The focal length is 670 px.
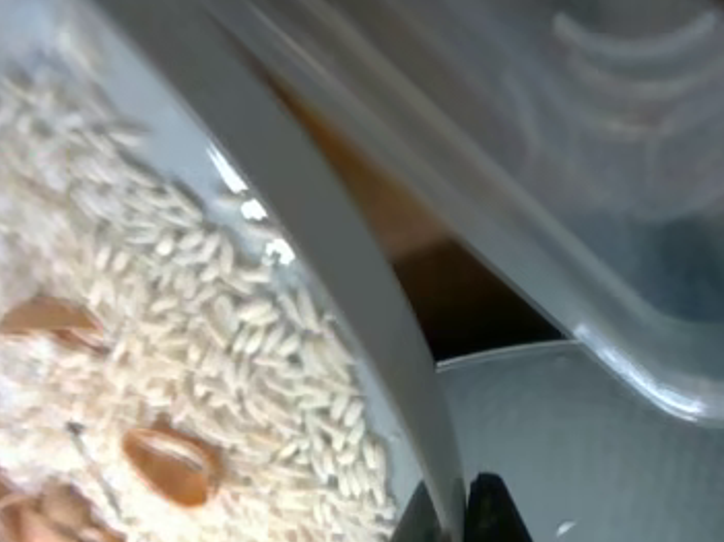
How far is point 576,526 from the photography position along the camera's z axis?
25.0cm

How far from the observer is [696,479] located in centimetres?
22.7

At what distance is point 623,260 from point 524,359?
0.046 m

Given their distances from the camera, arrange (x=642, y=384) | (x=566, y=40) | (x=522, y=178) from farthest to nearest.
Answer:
1. (x=642, y=384)
2. (x=522, y=178)
3. (x=566, y=40)

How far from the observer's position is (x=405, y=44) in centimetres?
17.9

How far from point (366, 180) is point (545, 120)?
0.180 ft

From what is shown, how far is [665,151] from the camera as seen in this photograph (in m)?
0.177

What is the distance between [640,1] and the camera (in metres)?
0.161

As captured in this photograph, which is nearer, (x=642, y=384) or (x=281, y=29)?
(x=281, y=29)

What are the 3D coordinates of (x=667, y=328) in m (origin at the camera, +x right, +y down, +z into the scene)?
(0.097, 0.018, 0.201)

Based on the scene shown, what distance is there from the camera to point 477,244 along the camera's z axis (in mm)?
203

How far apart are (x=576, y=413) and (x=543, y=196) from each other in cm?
8.0

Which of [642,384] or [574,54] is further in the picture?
[642,384]

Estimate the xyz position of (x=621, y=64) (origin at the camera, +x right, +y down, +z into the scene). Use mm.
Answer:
(69, -55, 169)

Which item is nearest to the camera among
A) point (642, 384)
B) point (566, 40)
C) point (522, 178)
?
point (566, 40)

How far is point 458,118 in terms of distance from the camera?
0.186 meters

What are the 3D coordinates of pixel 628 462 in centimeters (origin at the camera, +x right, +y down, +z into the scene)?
(9.6, 6.9, 22.9)

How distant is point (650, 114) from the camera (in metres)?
0.173

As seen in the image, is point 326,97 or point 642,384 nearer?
point 326,97

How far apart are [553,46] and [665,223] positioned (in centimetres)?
6.2

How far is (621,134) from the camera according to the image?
17.8 cm

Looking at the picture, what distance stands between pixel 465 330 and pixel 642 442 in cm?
7.6

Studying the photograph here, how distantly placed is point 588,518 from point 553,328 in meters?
0.088
